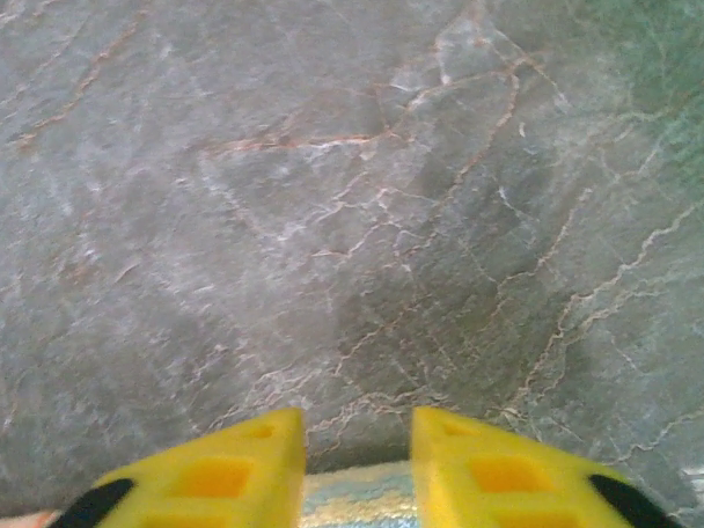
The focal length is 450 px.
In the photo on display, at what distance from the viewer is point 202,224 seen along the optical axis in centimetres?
12.1

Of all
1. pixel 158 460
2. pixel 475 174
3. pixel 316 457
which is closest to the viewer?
pixel 158 460

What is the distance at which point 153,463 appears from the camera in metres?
0.07

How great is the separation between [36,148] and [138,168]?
0.04 meters

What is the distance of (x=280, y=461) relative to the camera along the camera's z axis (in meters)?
0.07

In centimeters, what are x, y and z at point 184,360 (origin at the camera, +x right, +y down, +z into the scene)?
(-4.8, 2.7, 12.9)

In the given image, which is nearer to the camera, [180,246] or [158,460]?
[158,460]

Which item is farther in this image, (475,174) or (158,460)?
(475,174)

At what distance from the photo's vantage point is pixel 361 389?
0.12 m

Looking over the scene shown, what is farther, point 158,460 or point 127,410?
point 127,410

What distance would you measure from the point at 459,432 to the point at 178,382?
0.281 ft

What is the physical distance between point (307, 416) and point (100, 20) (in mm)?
120

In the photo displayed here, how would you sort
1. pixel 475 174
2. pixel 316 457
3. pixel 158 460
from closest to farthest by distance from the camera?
pixel 158 460 → pixel 475 174 → pixel 316 457

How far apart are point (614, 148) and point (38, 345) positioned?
6.66 inches

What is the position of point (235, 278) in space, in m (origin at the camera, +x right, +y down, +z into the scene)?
(-0.031, 0.004, 0.121)

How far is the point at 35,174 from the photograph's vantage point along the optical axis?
134 millimetres

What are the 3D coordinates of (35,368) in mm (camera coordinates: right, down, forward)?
(-101, 33, 145)

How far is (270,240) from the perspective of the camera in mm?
117

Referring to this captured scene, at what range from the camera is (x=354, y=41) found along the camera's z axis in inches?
4.09

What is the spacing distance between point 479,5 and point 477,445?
89 millimetres

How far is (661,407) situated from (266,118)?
113 mm

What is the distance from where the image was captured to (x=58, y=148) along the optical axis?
0.427ft

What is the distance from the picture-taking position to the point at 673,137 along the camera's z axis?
9.0 cm
